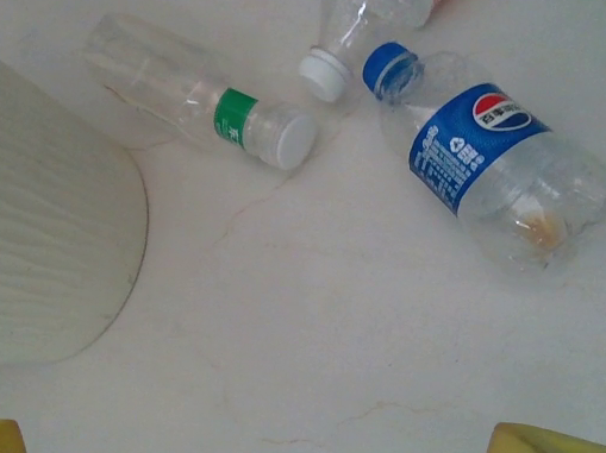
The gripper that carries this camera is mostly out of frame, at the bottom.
lateral and vertical end effector move to the blue-labelled bottle at pixel (488, 158): 0.11 metres to the right and 0.02 metres up.
measured depth of the blue-labelled bottle at pixel (488, 158): 0.22 metres.
